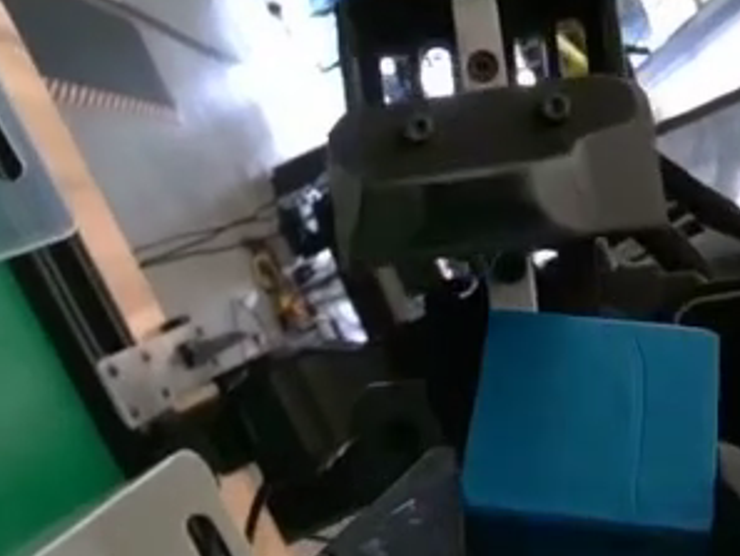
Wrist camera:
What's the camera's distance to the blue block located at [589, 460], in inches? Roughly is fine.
Its depth is about 4in.

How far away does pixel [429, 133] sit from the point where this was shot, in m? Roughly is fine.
Approximately 0.14m.

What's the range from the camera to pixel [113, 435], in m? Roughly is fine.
It's about 0.56m away.

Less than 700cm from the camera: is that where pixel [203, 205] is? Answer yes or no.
yes

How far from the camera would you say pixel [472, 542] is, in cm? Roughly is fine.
Roughly 10cm from the viewpoint.

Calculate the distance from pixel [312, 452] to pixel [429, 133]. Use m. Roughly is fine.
roughly 0.44m

